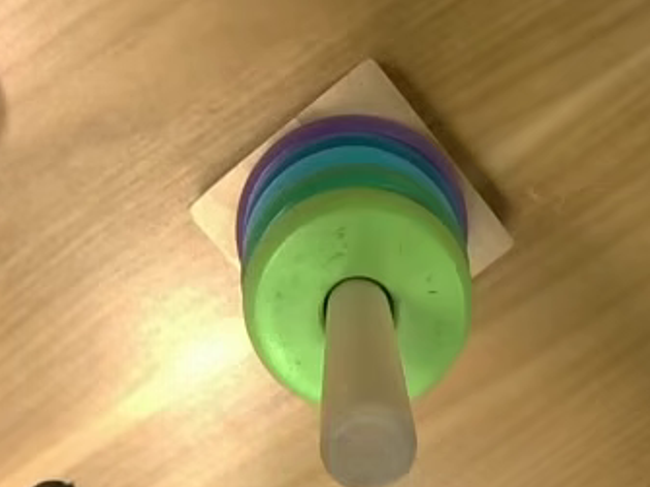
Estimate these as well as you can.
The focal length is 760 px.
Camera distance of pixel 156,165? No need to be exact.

Pixel 156,165 sits about 286 mm away.

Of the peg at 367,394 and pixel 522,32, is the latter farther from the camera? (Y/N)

Y

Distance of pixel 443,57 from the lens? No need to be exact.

The camera is 275 mm from pixel 443,57.

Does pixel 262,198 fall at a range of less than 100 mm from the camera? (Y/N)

N

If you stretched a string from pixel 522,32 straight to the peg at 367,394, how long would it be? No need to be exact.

It comes to 198 mm.

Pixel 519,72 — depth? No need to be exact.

The camera is 276 mm from pixel 519,72.

